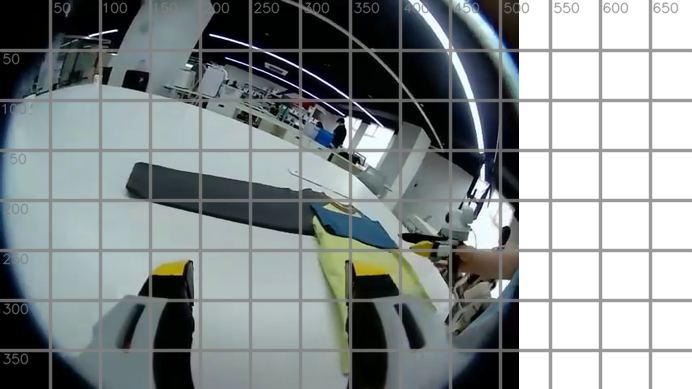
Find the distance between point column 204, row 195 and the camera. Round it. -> The depth is 10 inches.
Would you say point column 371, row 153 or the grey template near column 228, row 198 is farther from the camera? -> My answer is point column 371, row 153.
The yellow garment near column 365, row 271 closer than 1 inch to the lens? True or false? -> False.
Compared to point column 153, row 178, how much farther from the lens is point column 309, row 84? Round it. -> I'd say 201 inches.
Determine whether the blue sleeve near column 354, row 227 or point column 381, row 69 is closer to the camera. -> That's the blue sleeve near column 354, row 227.
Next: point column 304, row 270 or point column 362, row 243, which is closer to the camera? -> Point column 304, row 270 is closest.
